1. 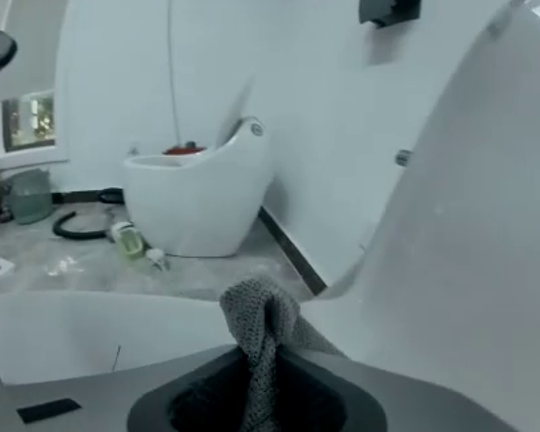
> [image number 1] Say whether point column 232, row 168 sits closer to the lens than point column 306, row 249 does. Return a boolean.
True
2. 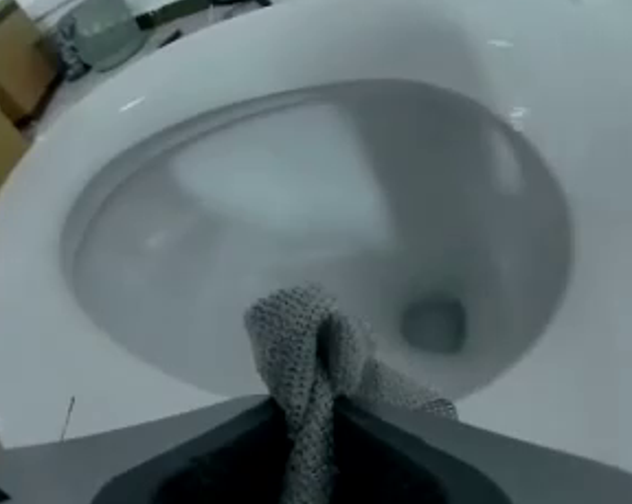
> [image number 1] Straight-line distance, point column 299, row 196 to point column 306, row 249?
28.0 centimetres
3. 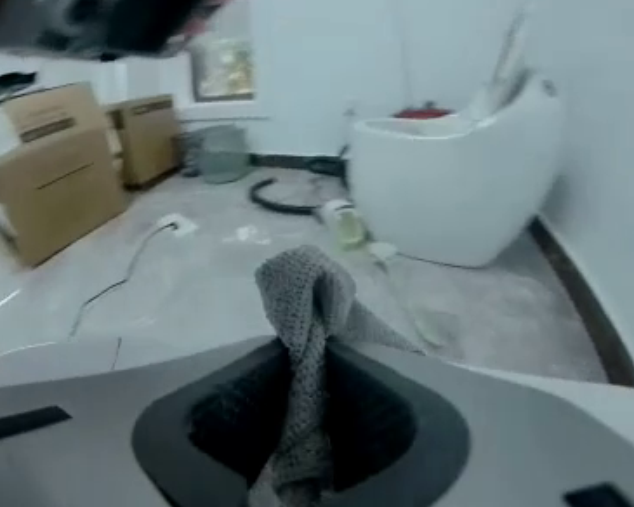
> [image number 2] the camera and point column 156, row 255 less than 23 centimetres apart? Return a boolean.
False
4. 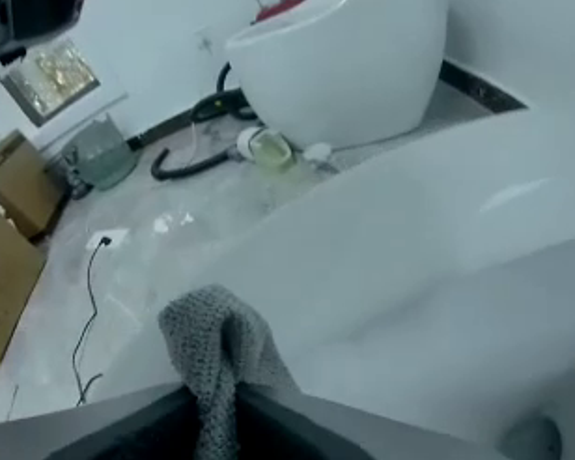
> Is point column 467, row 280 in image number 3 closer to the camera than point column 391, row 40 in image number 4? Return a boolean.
False
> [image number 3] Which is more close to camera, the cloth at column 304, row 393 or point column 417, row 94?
The cloth at column 304, row 393
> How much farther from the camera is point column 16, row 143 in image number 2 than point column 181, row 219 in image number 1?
32.8 centimetres
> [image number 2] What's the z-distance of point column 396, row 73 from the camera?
21.2 centimetres
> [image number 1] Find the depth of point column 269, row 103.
143.9 centimetres
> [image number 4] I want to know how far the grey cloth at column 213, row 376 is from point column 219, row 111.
166.5 centimetres
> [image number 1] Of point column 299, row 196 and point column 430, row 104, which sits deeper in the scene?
Point column 299, row 196
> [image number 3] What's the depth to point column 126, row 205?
132.7 centimetres
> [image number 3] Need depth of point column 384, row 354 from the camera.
9.2 centimetres
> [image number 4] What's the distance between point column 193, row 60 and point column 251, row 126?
58.9 centimetres
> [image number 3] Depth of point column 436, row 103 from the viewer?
130.4 centimetres
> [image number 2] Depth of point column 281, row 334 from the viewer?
10.1 centimetres
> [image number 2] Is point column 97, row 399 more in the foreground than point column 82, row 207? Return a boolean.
True
